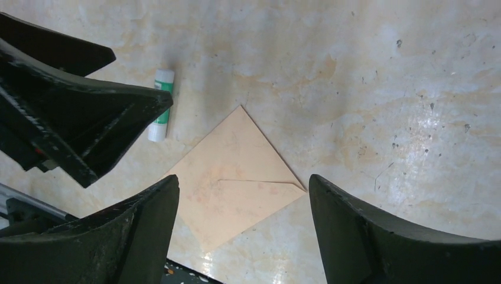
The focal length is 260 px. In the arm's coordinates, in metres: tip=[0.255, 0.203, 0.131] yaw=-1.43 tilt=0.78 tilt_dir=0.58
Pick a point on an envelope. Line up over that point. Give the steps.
Envelope: at (238, 183)
Where the gripper would land: (290, 146)
Error right in the image ≈ -0.057 m
Error up in the image ≈ -0.047 m
Image right, in the arm's axes = (cos(yaw), sin(yaw)) = (cos(-1.43), sin(-1.43)) = (0.140, -0.990)
Image up, in the arm's axes = (-sin(yaw), cos(yaw)) = (0.990, 0.140)
Move = error right × image right + error up × image up = -0.057 × (0.140, -0.990) + (-0.047) × (0.990, 0.140) = (-0.055, 0.050) m
Goal = tip + move = (0.255, 0.203) + (-0.055, 0.050) = (0.200, 0.253) m
Distance to move = √((-0.055)² + 0.050²) = 0.074 m
Already lined up (within 0.02 m)? 0.074 ≥ 0.02, so no
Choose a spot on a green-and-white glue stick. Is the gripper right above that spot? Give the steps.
Green-and-white glue stick: at (164, 75)
Where the gripper would land: (290, 146)
Error right in the image ≈ -0.136 m
Error up in the image ≈ 0.070 m
Image right, in the arm's axes = (cos(yaw), sin(yaw)) = (cos(-1.43), sin(-1.43)) = (0.140, -0.990)
Image up, in the arm's axes = (-sin(yaw), cos(yaw)) = (0.990, 0.140)
Move = error right × image right + error up × image up = -0.136 × (0.140, -0.990) + 0.070 × (0.990, 0.140) = (0.050, 0.144) m
Goal = tip + move = (0.255, 0.203) + (0.050, 0.144) = (0.305, 0.347) m
Distance to move = √(0.050² + 0.144²) = 0.152 m
Lined up (within 0.02 m)? 0.152 ≥ 0.02, so no
